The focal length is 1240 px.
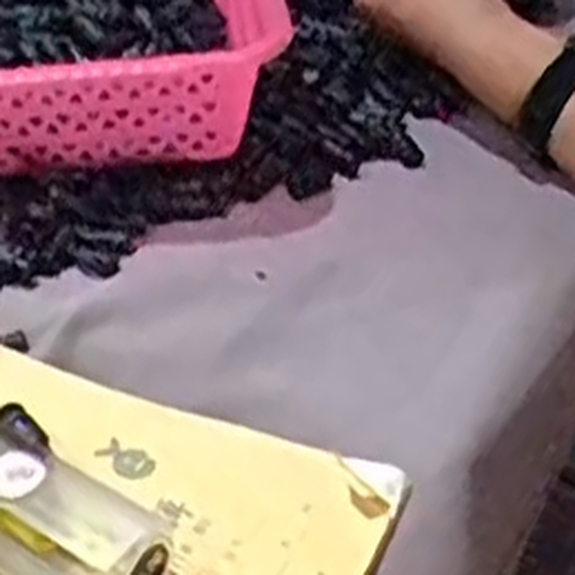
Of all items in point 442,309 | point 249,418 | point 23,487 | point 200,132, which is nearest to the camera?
point 23,487

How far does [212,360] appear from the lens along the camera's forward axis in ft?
1.773

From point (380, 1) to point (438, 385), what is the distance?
0.291m

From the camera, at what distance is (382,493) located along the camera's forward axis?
1.557 feet

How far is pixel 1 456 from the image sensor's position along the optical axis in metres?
0.453

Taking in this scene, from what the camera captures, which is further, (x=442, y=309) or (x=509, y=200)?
(x=509, y=200)

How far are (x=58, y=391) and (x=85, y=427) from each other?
0.078ft

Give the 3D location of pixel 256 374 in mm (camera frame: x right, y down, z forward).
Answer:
(-14, 38, 537)

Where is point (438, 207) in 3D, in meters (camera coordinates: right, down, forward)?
(0.076, -0.040, 0.634)

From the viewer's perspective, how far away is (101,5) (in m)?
0.679

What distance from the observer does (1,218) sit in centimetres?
60.0

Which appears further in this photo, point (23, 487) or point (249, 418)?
point (249, 418)

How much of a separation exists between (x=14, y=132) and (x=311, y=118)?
165mm

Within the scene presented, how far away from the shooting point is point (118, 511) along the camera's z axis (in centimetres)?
44.7

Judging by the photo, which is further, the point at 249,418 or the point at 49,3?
the point at 49,3

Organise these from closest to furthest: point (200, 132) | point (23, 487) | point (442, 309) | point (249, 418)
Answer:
point (23, 487) → point (249, 418) → point (442, 309) → point (200, 132)

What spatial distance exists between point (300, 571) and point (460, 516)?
0.249 feet

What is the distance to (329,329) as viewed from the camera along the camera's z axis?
556 mm

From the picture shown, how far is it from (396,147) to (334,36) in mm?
104

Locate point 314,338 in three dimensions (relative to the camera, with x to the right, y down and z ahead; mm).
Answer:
(12, 23, 553)

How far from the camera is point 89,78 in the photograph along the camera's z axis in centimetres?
59.1

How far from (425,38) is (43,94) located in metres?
0.240

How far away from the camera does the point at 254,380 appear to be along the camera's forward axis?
53.4 centimetres
